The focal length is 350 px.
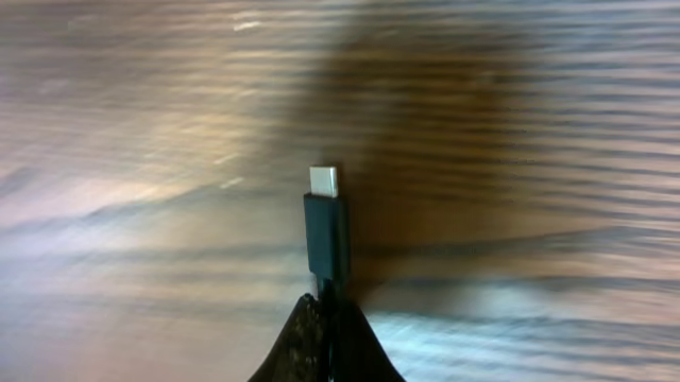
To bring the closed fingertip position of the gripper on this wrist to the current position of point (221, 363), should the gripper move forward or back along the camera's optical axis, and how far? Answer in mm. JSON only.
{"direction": "forward", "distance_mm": 32}

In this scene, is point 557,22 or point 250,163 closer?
point 557,22

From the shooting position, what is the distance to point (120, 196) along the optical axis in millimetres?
113

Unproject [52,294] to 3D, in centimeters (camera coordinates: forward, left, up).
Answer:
(14.3, 11.9, -4.4)

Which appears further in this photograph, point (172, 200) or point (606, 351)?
point (172, 200)

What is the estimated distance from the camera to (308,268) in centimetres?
10.1

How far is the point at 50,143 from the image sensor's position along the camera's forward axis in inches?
4.47

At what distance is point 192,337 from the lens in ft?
0.415

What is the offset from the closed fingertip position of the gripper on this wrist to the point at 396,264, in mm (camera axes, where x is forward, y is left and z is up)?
(-2, -16, 15)

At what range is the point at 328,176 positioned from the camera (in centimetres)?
8.7

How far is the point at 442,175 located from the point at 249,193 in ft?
0.174

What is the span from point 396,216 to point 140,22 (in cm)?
8.4

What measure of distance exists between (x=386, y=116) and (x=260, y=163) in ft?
0.119

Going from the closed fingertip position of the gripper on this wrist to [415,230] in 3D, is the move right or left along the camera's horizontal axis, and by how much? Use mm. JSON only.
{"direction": "right", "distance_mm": 20}

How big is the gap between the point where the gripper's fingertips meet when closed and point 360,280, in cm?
1.2

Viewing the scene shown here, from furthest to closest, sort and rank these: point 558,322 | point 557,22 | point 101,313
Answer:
point 101,313 → point 558,322 → point 557,22

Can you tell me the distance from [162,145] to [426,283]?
0.085 metres

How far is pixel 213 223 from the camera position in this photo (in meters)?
0.106

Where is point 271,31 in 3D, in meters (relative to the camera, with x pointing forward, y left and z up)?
(0.081, 0.016, 0.038)

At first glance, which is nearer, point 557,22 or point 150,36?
point 557,22

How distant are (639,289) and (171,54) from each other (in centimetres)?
12.8

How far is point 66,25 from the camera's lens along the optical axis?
9.6 centimetres

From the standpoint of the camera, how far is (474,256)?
0.086 meters

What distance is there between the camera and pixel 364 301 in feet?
0.327

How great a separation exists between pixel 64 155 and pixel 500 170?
133 mm

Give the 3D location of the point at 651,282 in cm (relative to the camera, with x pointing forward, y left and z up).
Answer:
(7.7, -7.1, -2.1)

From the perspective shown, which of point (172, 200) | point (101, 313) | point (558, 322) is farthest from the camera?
point (101, 313)
